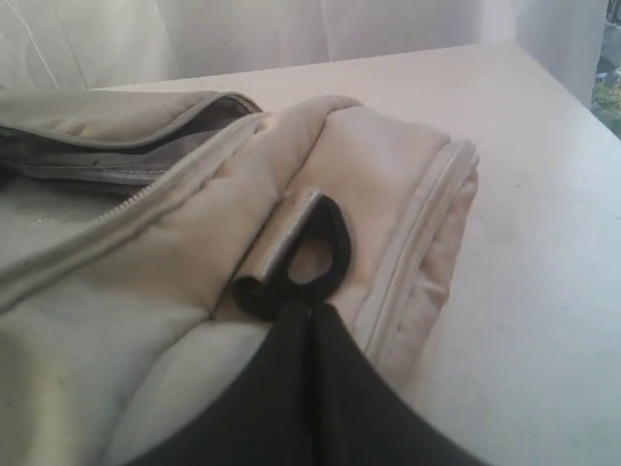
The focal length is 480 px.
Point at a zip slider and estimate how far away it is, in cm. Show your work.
Location: (307, 220)
Edge pixels: (264, 320), (334, 202)
Span in pixels = √((334 - 264)² + (320 - 202)²) = 137 px
Real span ≈ 4.5 cm
Distance from the camera = focal length × real span / span in pixels = 480 × 4.5 / 137 = 15.8 cm
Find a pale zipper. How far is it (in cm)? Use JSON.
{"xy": [430, 217], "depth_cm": 16.7}
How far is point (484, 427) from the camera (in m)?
0.242
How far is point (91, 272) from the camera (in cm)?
12.7
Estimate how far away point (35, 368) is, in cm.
10.6
